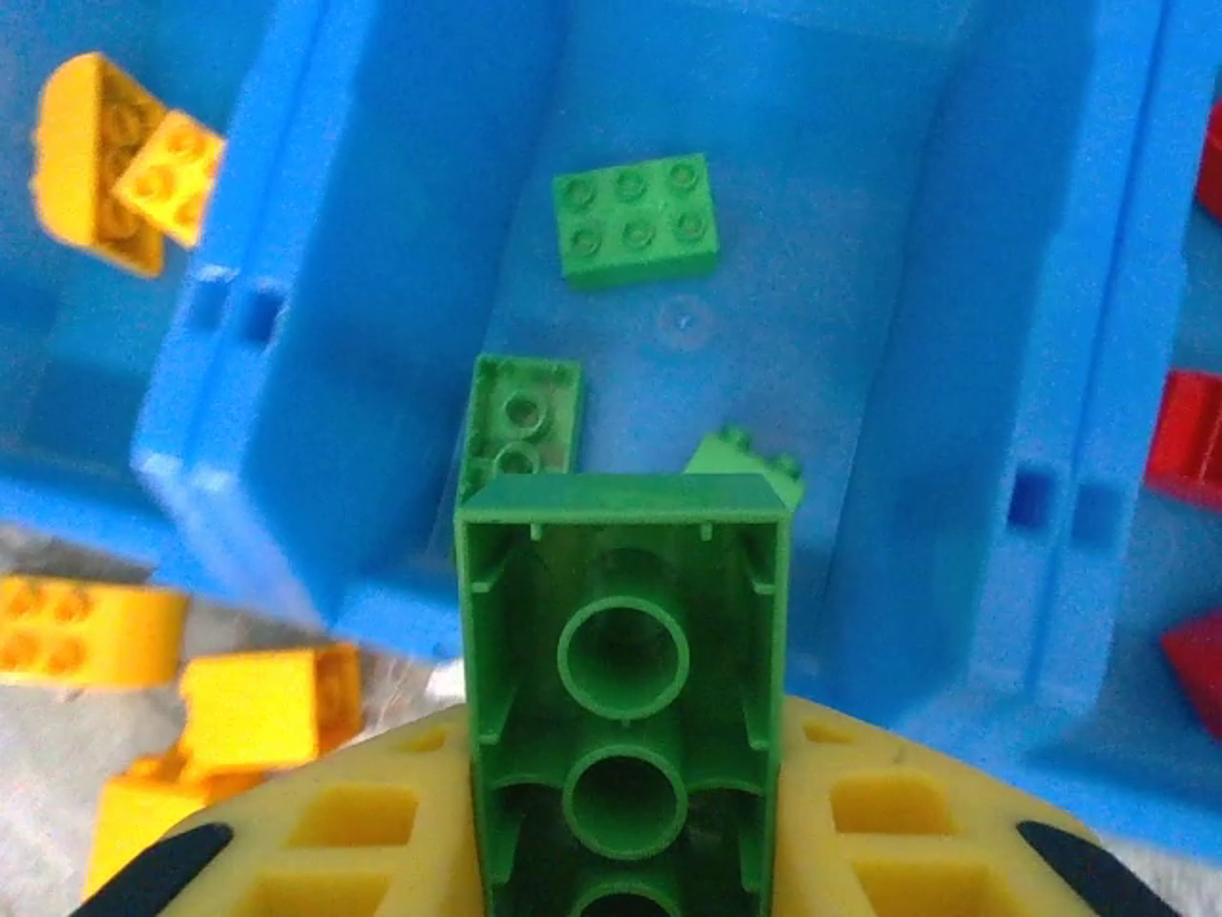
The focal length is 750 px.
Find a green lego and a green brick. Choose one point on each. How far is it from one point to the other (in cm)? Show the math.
Green lego: pixel (634, 224), depth ≈ 22.7 cm
Green brick: pixel (524, 411), depth ≈ 22.6 cm
Difference in the image plane ≈ 6.6 cm
Depth difference = 22.7 − 22.6 = 0.1 cm
Total distance = √(difference in the image plane² + depth difference²) = √(6.6² + 0.1²) = 6.6 cm
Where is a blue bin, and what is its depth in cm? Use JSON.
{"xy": [936, 310], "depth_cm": 19.1}
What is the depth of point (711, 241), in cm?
22.6
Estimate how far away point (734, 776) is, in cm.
7.6
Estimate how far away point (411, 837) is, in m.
0.064
